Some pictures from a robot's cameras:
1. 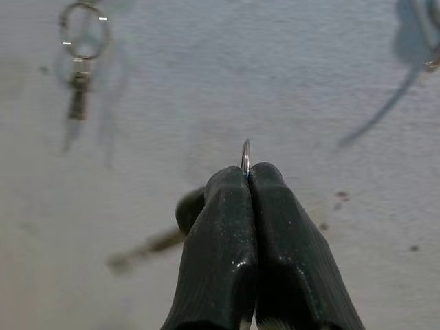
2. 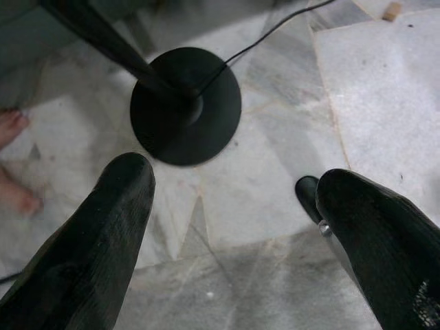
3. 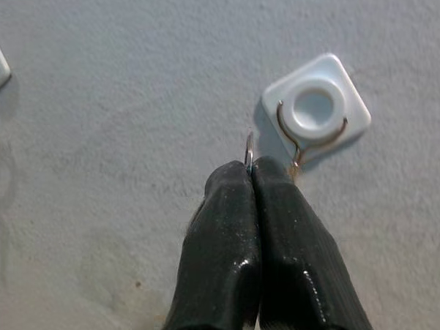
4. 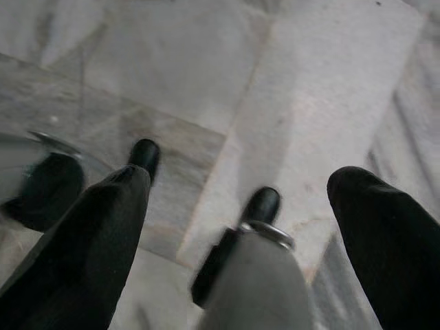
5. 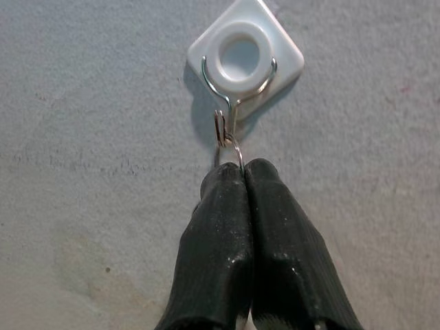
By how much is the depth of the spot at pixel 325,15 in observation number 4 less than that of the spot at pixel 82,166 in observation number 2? 20.4 centimeters
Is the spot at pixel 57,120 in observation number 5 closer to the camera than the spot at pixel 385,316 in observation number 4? no
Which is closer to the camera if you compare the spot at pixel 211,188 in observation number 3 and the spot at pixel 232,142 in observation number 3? the spot at pixel 211,188 in observation number 3
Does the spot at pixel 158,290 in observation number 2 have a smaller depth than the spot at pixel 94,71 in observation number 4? no
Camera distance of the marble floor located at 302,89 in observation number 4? 60.0 centimeters
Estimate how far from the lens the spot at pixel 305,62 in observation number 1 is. 18.5 centimeters
